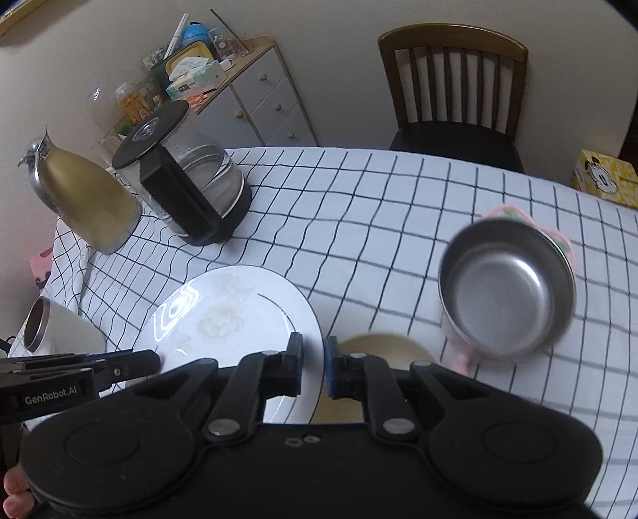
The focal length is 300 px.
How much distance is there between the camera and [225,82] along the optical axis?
70.3 centimetres

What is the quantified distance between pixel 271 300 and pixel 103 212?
471 millimetres

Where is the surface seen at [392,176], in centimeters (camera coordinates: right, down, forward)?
(10.3, -12.5, 36.6)

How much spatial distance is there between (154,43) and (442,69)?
0.990 metres

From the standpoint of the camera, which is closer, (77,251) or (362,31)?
(77,251)

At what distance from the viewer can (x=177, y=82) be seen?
663 mm

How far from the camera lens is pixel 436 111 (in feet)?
2.707

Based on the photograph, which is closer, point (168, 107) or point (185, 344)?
point (185, 344)

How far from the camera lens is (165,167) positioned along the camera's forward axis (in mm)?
250

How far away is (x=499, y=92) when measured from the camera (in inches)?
25.73

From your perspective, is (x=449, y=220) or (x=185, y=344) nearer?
(x=185, y=344)

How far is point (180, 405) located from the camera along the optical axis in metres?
0.060

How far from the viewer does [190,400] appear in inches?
2.58

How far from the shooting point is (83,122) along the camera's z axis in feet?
2.047

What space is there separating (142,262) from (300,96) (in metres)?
0.923

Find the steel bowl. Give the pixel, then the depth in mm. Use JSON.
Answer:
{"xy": [506, 287], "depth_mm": 228}

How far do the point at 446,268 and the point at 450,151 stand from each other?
720mm

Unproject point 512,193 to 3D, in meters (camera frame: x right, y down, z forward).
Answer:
(0.246, -0.097, 0.299)
